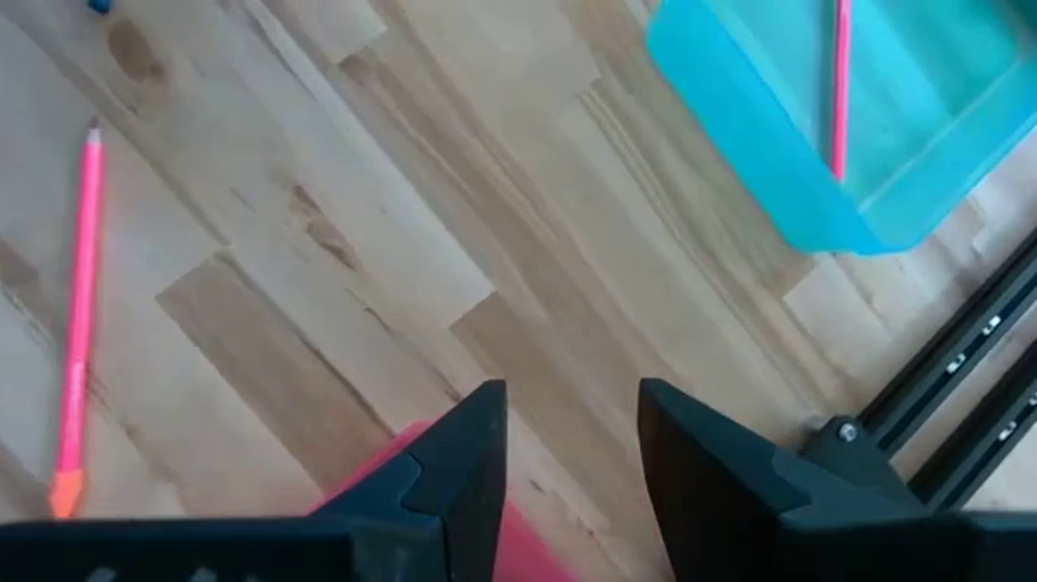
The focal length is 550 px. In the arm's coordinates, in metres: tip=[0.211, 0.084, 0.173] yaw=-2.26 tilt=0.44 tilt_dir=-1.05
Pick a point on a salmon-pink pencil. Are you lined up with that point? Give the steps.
Salmon-pink pencil: pixel (68, 479)
Spot straight below the gripper: (491, 358)
Error right in the image ≈ -0.194 m
Error up in the image ≈ -0.054 m
Image right, in the arm's axes = (cos(yaw), sin(yaw)) = (cos(-2.26), sin(-2.26)) = (-0.636, -0.772)
Image up, in the arm's axes = (-sin(yaw), cos(yaw)) = (0.772, -0.636)
Move = error right × image right + error up × image up = -0.194 × (-0.636, -0.772) + (-0.054) × (0.772, -0.636) = (0.082, 0.184) m
Goal = tip + move = (0.211, 0.084) + (0.082, 0.184) = (0.293, 0.268) m
Distance to move = √(0.082² + 0.184²) = 0.201 m
Lined up (within 0.02 m)? 0.201 ≥ 0.02, so no
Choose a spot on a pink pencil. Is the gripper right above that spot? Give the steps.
Pink pencil: pixel (842, 102)
Spot straight below the gripper: (491, 358)
Error right in the image ≈ 0.221 m
Error up in the image ≈ 0.161 m
Image right, in the arm's axes = (cos(yaw), sin(yaw)) = (cos(-2.26), sin(-2.26)) = (-0.636, -0.772)
Image up, in the arm's axes = (-sin(yaw), cos(yaw)) = (0.772, -0.636)
Move = error right × image right + error up × image up = 0.221 × (-0.636, -0.772) + 0.161 × (0.772, -0.636) = (-0.016, -0.273) m
Goal = tip + move = (0.211, 0.084) + (-0.016, -0.273) = (0.195, -0.189) m
Distance to move = √((-0.016)² + (-0.273)²) = 0.273 m
Lined up (within 0.02 m)? 0.273 ≥ 0.02, so no
